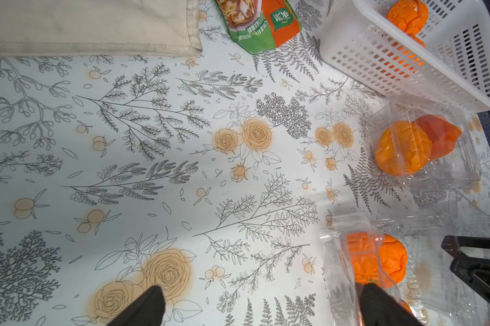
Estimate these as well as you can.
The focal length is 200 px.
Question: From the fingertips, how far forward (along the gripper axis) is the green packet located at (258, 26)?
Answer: 0.283 meters more.

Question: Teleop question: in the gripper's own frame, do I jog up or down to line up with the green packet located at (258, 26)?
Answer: Shift up.

